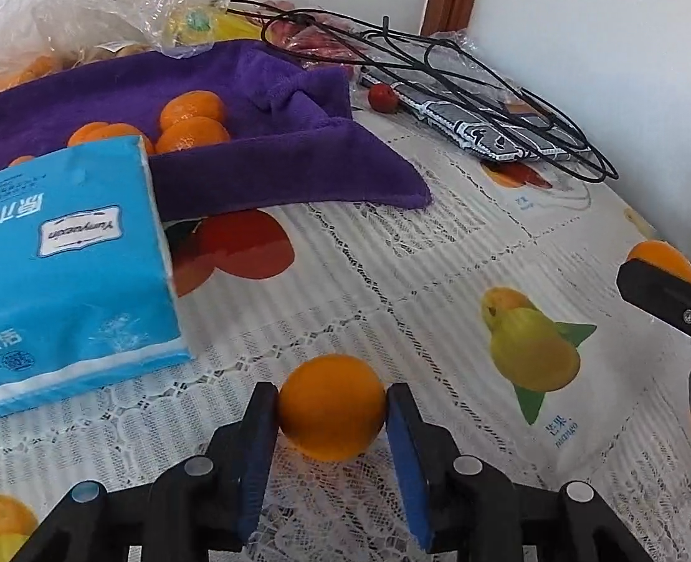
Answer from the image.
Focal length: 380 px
Farther one, the surface at (116,272) or the surface at (354,72)?

The surface at (354,72).

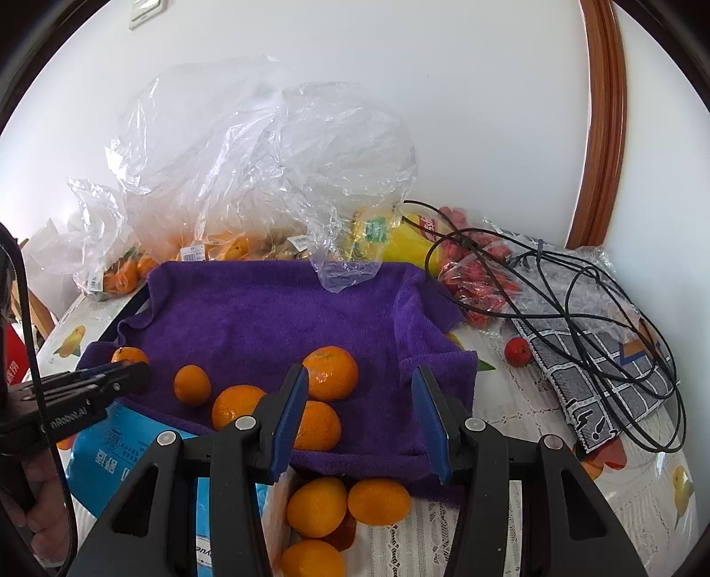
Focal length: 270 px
Farther one, the surface at (576,228) or the surface at (236,155)?

The surface at (576,228).

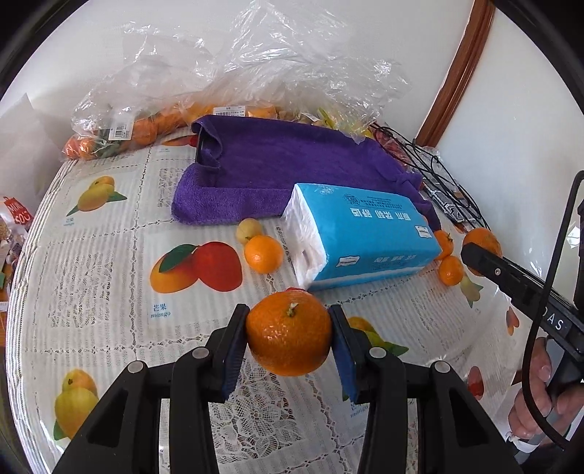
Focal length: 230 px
Farther one, the surface at (410,202) or the surface at (269,323)?

The surface at (410,202).

